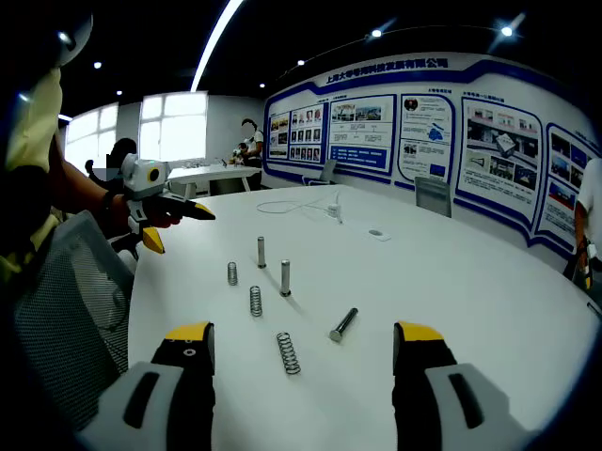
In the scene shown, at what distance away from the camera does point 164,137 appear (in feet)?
10.470

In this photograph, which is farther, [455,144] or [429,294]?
[455,144]

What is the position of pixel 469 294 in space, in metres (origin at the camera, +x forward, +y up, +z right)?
(0.275, -0.121, 0.324)

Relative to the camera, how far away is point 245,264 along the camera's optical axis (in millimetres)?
360

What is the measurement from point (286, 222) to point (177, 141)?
444.4cm

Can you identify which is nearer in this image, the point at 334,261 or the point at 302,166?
the point at 334,261

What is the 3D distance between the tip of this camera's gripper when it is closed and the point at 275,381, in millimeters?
98

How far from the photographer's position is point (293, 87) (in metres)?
3.225

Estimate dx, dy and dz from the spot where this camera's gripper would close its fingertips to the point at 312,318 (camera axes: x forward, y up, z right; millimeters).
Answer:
(120, -52, 7)

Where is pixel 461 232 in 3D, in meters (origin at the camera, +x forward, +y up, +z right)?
(0.613, 0.001, 0.625)

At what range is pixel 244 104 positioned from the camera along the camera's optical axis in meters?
3.952

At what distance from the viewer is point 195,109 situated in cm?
335.7

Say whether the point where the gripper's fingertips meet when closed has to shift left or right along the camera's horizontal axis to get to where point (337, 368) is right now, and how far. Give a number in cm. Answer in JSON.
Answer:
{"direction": "right", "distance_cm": 3.1}

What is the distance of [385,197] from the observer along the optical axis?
1059mm

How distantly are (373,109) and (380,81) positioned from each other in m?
0.423

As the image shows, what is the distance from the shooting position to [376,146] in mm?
2183

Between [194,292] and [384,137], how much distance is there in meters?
2.456

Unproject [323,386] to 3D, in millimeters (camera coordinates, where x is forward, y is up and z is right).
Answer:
(153, -153, 18)

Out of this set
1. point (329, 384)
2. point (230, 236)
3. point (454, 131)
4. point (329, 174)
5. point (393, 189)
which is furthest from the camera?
point (329, 174)

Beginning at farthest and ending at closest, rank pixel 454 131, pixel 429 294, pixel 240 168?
pixel 240 168, pixel 454 131, pixel 429 294

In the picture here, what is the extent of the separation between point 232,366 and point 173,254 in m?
0.305

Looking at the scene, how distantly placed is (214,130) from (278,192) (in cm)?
406.5

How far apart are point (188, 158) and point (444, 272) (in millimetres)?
4804

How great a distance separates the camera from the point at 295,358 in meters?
0.177

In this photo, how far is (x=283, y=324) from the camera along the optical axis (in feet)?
0.766

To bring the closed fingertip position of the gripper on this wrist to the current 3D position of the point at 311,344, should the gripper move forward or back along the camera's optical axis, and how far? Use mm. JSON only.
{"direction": "forward", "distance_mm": 81}
